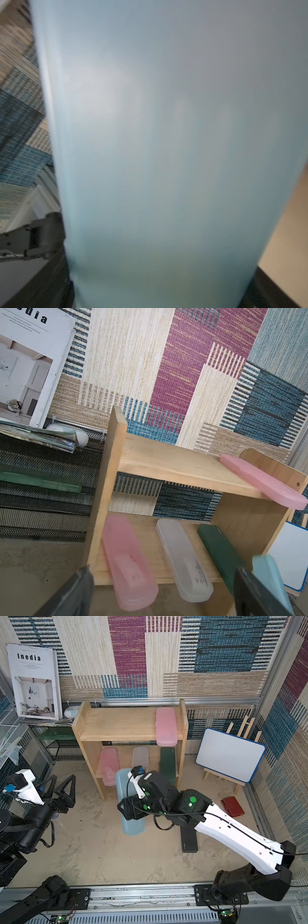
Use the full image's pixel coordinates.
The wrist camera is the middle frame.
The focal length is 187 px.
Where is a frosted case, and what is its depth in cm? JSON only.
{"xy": [184, 560], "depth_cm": 41.8}
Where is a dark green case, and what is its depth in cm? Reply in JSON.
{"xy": [217, 554], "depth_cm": 46.8}
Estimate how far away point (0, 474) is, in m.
0.423
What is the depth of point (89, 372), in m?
0.505
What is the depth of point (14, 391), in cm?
38.1
